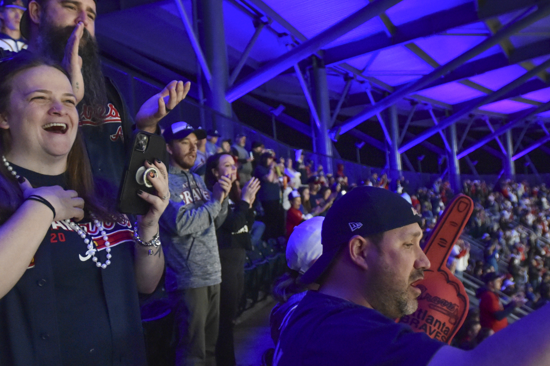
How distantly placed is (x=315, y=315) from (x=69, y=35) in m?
1.29

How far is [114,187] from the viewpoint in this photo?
5.65ft

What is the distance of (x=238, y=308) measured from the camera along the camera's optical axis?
5828 mm

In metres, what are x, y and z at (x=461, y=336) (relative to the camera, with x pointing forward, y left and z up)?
(7.16, -2.55, -2.09)

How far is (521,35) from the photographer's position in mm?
18013

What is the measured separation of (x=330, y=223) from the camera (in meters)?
1.50

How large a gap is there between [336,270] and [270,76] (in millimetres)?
10206

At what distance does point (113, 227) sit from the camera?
160 cm

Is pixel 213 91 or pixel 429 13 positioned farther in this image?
pixel 429 13

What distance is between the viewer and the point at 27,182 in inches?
55.6

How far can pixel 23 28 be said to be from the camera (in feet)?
6.52

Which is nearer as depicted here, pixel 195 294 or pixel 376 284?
pixel 376 284

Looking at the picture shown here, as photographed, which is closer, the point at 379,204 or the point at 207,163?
the point at 379,204

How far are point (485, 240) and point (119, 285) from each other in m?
18.4

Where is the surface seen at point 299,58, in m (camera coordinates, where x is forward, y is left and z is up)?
(11.92, -0.55, 2.68)

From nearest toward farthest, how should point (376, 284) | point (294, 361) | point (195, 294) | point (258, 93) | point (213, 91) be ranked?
point (294, 361)
point (376, 284)
point (195, 294)
point (213, 91)
point (258, 93)

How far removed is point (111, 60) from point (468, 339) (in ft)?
41.8

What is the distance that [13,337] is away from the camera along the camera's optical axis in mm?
1300

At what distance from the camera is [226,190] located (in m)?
3.27

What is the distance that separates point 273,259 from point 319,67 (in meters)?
10.3

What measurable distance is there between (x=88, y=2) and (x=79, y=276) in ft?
3.25

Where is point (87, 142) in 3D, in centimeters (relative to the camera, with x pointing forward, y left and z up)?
(180, 61, 13)

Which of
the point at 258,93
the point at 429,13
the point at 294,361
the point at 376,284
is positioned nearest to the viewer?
the point at 294,361
